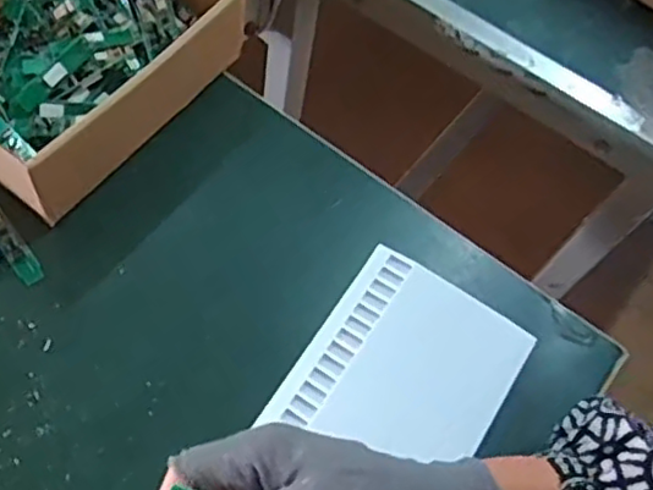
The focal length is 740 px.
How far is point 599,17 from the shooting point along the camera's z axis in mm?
607

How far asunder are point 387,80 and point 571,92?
2.136 feet

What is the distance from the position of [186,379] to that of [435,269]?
169 millimetres

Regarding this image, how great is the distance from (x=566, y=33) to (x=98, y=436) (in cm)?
45.2

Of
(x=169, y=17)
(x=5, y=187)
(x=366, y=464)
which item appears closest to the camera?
(x=366, y=464)

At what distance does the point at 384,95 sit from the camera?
1.221 metres

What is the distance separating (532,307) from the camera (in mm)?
480

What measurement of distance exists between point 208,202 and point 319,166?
8.0cm

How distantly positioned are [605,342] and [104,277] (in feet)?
1.008

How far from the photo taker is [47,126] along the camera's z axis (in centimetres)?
46.7

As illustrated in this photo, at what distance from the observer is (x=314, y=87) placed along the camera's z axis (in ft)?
4.212

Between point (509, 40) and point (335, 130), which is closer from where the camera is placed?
point (509, 40)

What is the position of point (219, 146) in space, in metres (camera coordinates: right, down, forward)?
(-0.074, -0.068, 0.506)

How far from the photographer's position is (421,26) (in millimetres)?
607

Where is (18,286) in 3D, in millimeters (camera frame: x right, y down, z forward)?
(-191, 26, 444)

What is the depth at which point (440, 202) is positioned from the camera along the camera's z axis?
1.302m

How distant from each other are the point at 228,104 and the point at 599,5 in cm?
30.9

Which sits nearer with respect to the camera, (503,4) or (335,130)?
(503,4)

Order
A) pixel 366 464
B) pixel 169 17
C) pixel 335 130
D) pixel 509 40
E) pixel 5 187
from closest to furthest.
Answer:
pixel 366 464
pixel 5 187
pixel 169 17
pixel 509 40
pixel 335 130

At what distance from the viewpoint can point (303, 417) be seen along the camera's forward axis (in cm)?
42.7

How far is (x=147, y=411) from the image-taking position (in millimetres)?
421

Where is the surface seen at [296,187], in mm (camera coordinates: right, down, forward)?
(-21, -38, 497)
